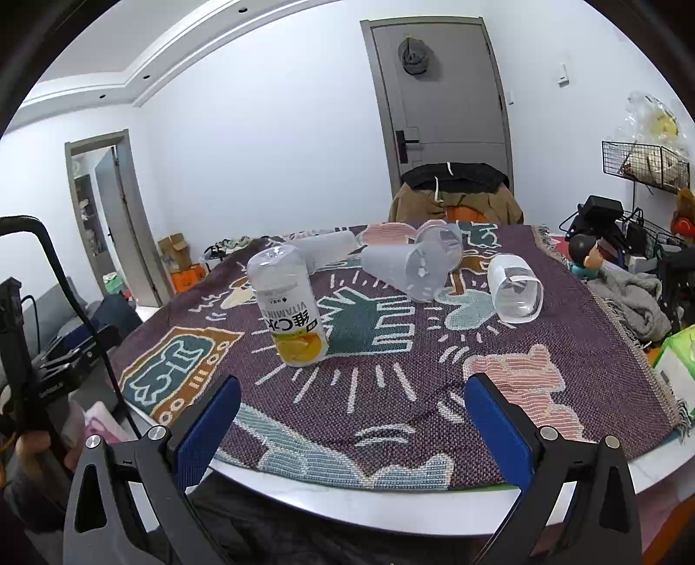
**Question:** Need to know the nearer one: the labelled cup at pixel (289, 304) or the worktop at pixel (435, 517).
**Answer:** That would be the worktop.

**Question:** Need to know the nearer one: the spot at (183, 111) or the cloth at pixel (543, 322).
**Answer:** That would be the cloth at pixel (543, 322).

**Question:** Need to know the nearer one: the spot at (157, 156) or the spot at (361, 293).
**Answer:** That would be the spot at (361, 293).

